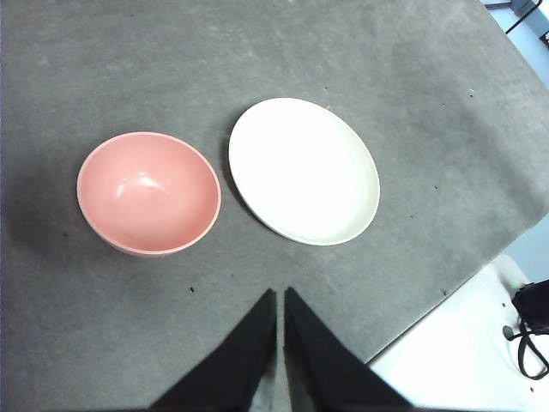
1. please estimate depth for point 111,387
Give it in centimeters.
31.8 centimeters
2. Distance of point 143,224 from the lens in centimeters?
37.8 centimeters
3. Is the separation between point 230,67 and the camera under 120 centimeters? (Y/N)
Y
